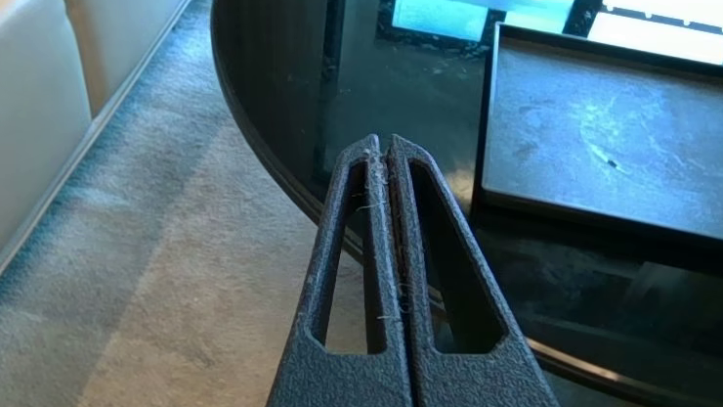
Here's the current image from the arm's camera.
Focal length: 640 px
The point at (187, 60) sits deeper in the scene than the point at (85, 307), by 40.3 centimetres.
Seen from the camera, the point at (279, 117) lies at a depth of 55.4 centimetres.
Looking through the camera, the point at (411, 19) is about 68.0 centimetres away.
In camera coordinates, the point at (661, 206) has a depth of 52.0 centimetres.
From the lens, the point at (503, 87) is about 60.5 centimetres away.
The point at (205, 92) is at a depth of 124.7 centimetres.
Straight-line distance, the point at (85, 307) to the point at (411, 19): 61.3 centimetres.
